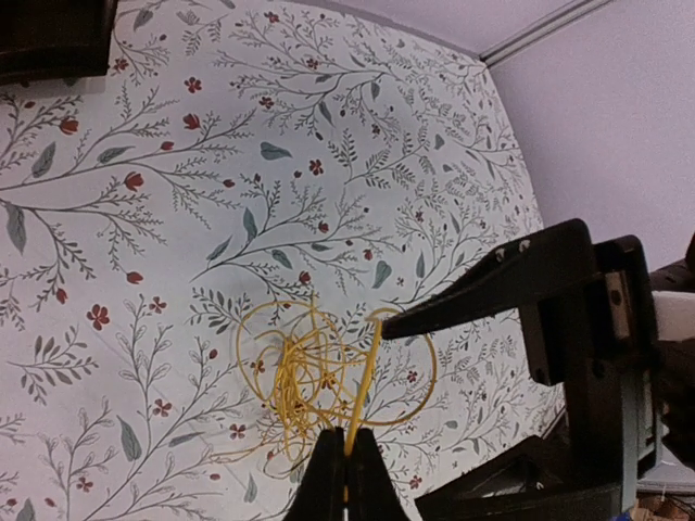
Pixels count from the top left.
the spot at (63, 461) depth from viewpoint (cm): 18
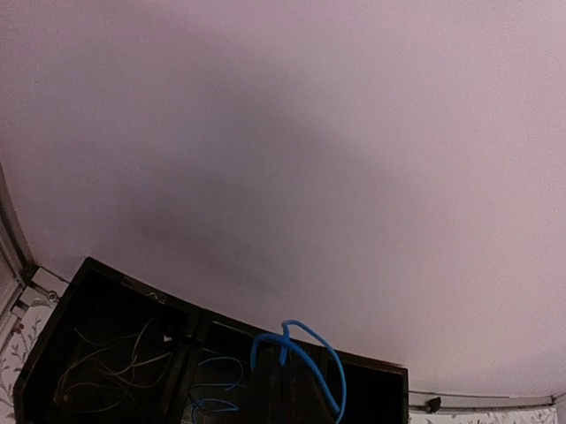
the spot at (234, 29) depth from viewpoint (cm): 11
